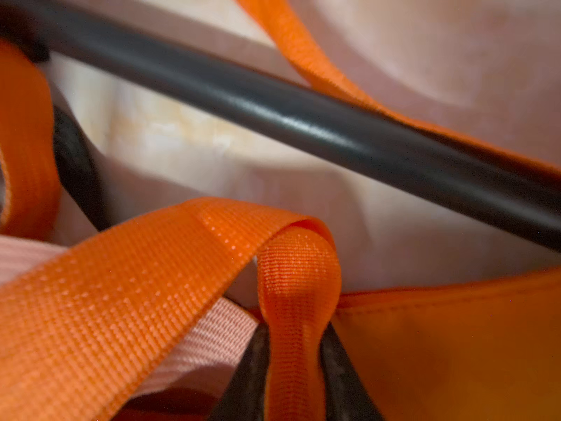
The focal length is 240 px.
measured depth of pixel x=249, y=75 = 8.3 cm
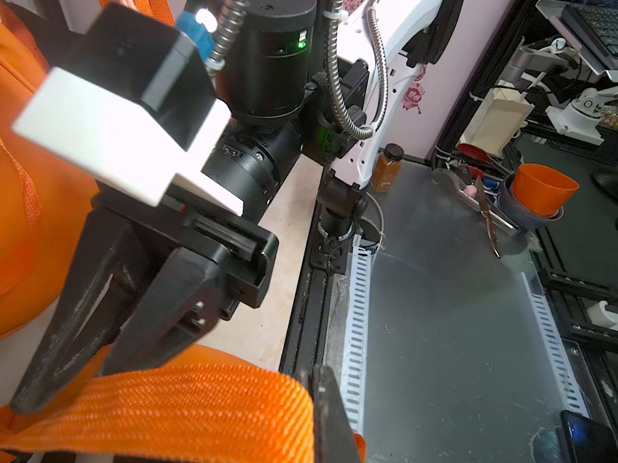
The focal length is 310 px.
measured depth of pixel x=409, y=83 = 43.1 cm
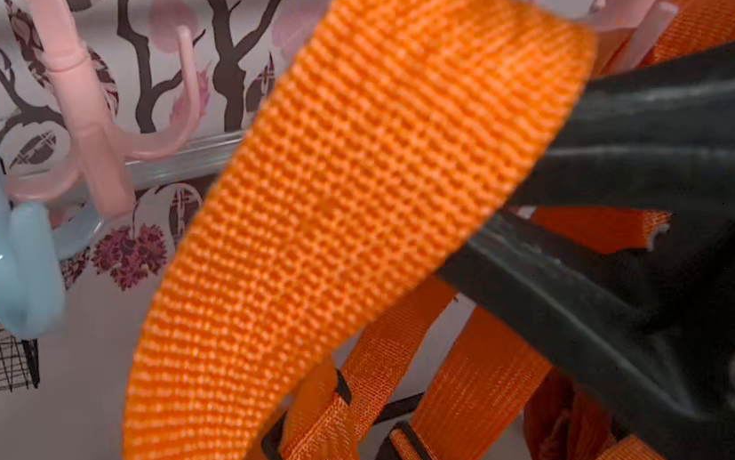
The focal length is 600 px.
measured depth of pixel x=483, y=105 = 6.7 cm
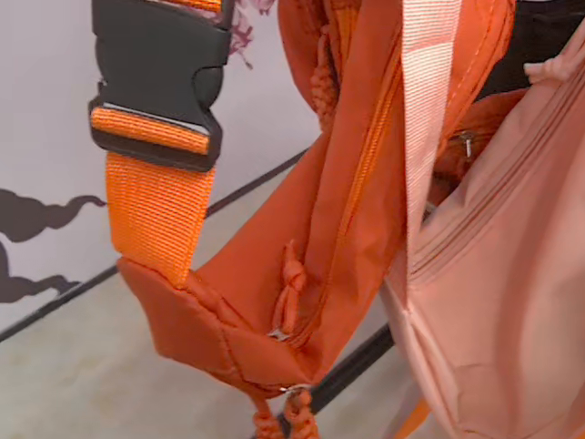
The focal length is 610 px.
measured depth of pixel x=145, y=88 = 23.0 cm
